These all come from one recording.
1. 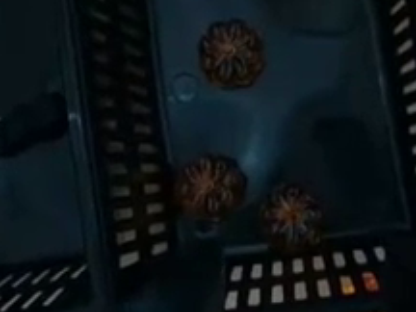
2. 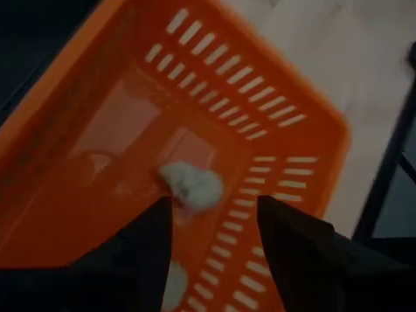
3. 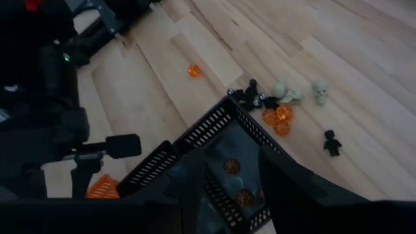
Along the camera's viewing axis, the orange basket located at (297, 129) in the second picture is 0.146 metres out.
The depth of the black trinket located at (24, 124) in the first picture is 0.236 metres.
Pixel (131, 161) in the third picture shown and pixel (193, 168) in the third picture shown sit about 0.343 metres from each other.
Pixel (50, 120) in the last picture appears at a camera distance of 0.186 metres.
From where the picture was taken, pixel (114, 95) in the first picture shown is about 0.202 metres away.
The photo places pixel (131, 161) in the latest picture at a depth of 0.386 metres.
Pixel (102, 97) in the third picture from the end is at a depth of 0.194 metres.
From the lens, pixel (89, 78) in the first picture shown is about 0.186 metres away.
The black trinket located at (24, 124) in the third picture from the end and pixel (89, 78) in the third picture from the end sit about 0.061 metres from each other.
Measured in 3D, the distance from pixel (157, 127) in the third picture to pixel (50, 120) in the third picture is 0.209 metres.
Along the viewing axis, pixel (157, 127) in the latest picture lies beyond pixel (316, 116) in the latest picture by 0.086 metres.
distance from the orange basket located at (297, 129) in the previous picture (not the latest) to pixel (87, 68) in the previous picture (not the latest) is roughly 0.102 metres
